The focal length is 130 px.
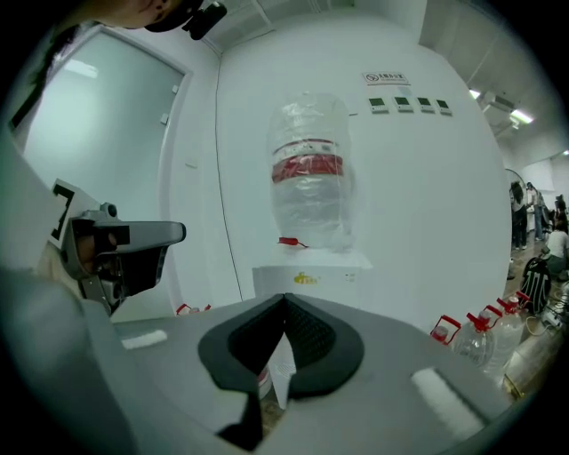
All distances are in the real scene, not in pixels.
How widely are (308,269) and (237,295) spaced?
2.166 ft

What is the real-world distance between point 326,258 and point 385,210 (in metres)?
0.366

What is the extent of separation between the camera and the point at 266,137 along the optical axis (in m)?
0.643

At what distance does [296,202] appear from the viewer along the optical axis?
348 mm

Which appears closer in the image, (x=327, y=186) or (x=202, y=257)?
(x=327, y=186)

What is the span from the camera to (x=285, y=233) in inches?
16.01

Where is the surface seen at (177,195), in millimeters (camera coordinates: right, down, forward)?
(-678, -200, 711)

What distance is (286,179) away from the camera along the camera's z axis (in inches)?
13.87

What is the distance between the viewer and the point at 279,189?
378 millimetres

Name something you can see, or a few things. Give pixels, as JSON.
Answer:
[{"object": "small wall signs", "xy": [384, 79]}]

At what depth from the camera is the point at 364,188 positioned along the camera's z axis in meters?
0.494

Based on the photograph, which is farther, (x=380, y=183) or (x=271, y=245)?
(x=271, y=245)

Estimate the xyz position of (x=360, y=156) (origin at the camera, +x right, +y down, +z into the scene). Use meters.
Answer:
(0.327, -0.297, 0.490)

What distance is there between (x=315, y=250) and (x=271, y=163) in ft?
0.989

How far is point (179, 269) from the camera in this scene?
68.3 cm

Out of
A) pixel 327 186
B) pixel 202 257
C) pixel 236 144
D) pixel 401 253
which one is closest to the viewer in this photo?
pixel 327 186

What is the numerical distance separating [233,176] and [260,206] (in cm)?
26.4

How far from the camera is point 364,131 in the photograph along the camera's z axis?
473 millimetres
